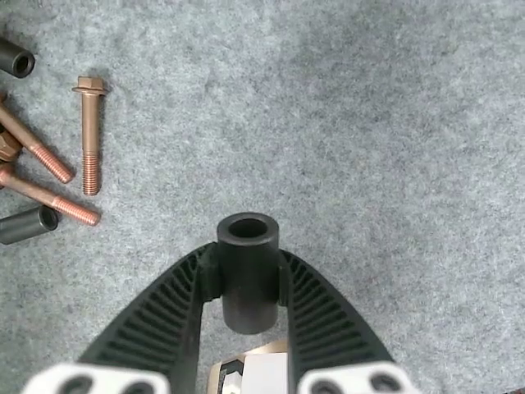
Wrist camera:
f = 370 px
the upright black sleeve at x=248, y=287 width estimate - 19 millimeters
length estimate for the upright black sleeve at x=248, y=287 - 43 millimeters
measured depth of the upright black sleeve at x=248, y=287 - 119 millimeters
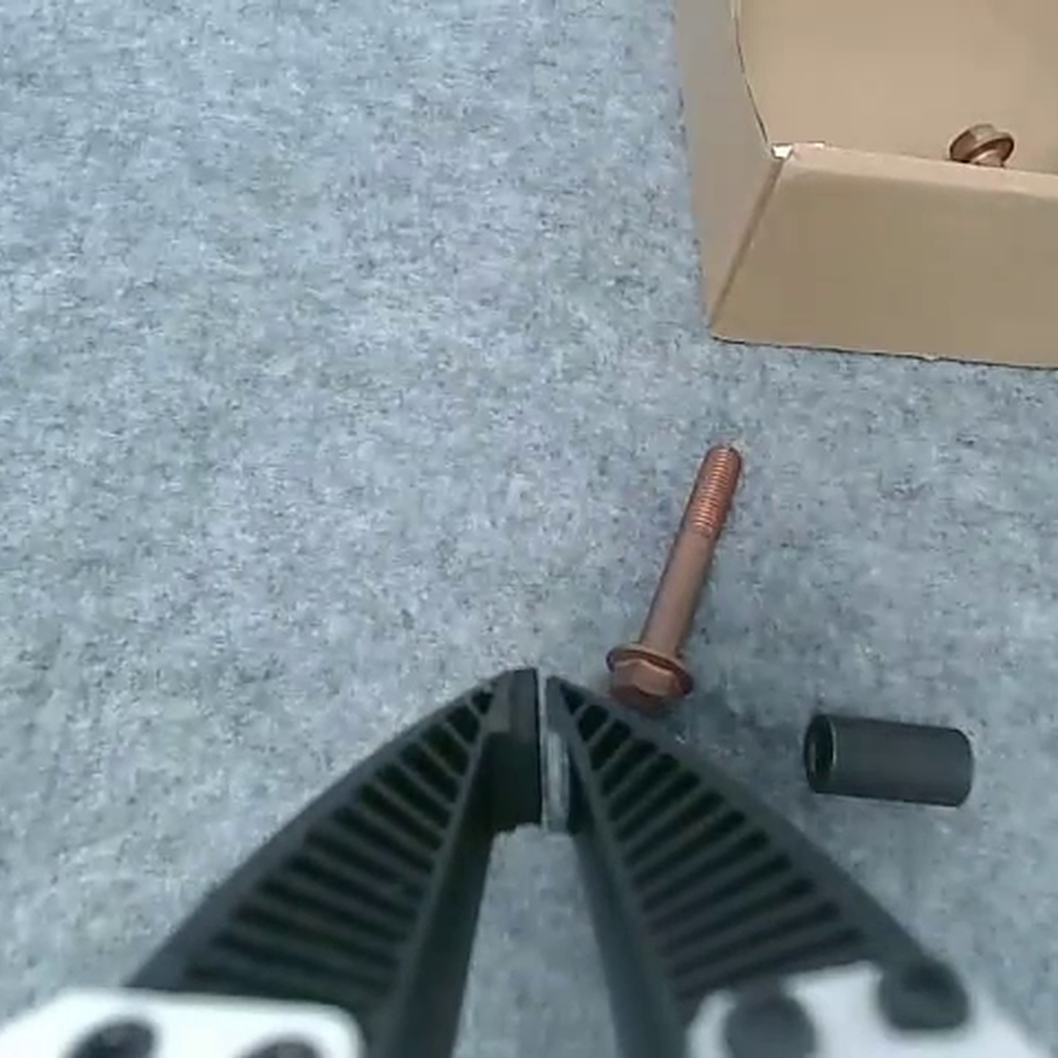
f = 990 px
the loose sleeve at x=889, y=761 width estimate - 18 millimeters
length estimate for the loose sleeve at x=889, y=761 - 37 millimeters
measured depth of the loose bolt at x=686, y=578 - 239 millimeters
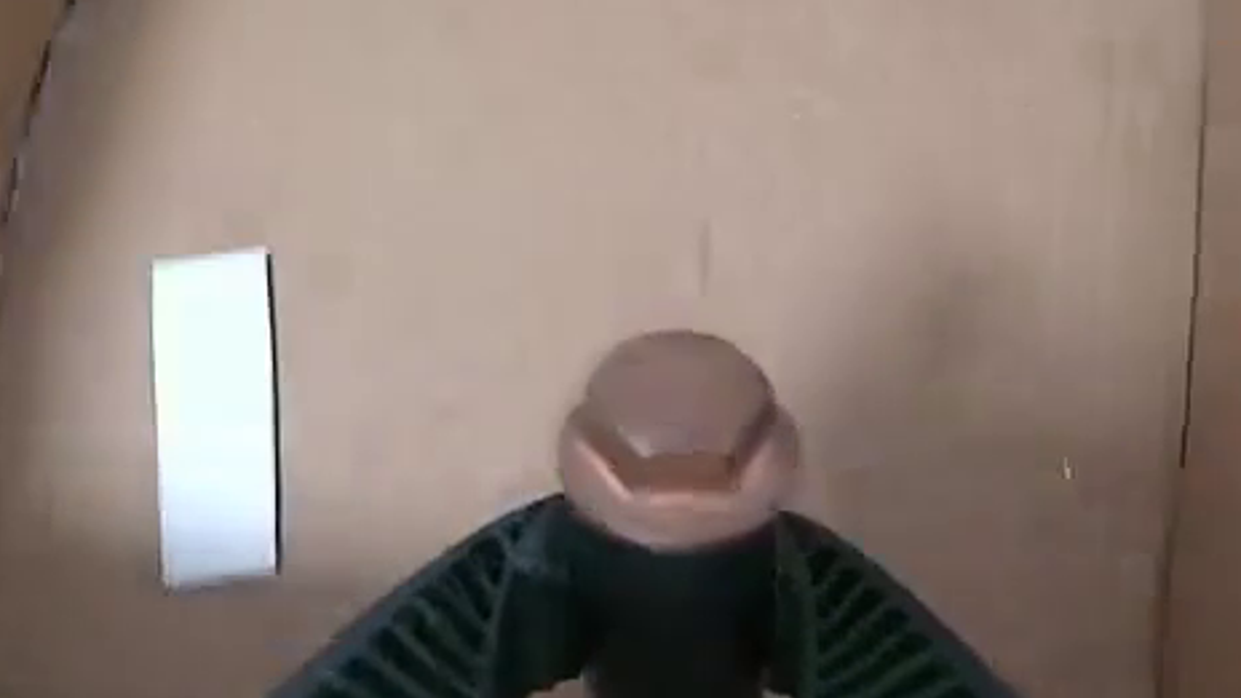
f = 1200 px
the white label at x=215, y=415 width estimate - 19 millimeters
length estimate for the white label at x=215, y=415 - 54 millimeters
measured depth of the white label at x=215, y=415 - 192 millimeters
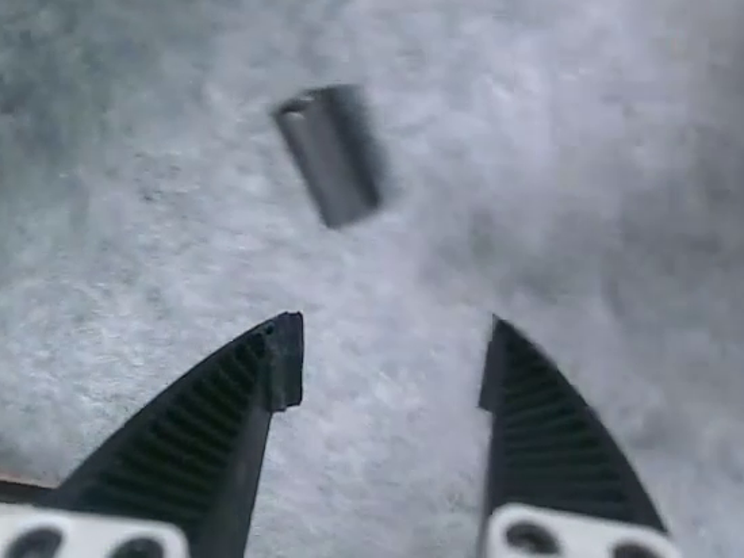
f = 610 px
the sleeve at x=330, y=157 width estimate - 23 millimeters
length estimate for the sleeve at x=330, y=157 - 39 millimeters
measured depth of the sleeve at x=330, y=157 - 169 millimeters
